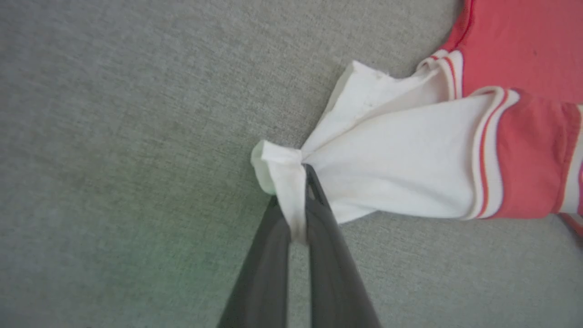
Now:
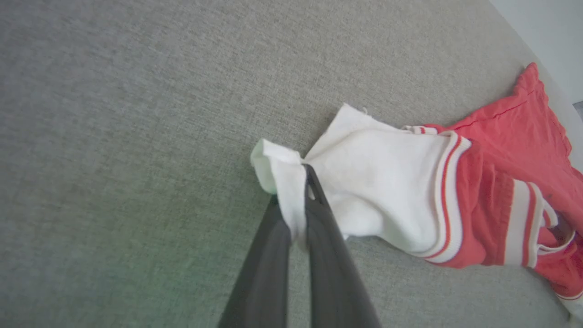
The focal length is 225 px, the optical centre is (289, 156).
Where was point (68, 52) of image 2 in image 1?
out of view
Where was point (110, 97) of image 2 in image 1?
[208, 37]
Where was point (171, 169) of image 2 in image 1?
[262, 116]
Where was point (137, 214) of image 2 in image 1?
[230, 158]
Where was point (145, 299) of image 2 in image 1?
[233, 239]
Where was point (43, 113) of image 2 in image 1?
[145, 48]
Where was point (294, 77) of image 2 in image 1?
[381, 30]
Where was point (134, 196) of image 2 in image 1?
[228, 139]
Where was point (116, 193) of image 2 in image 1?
[212, 135]
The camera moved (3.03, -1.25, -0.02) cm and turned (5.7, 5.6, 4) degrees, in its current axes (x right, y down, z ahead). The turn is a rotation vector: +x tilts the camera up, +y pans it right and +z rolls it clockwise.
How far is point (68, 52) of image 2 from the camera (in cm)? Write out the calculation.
Match in image 1: out of view, so can't triangulate
Depth: about 9.0 cm
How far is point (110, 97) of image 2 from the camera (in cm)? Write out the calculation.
Match in image 1: (208, 37)
Lens distortion: small
Corrected for the turn = (208, 37) rotated by (-5.7, -5.6, -4) degrees = (179, 67)
Shift in x = 179 - 110 = 69 px
Pixels from centre = 179 - 289 = -110 px
Depth = (focal length * move right - pixels from centre * move ahead) / shift = (225 * 3.03 - (-110) * (-0.02)) / 69 = (681.75 - 2.2) / 69 = 679.55 / 69 = 9.8 cm
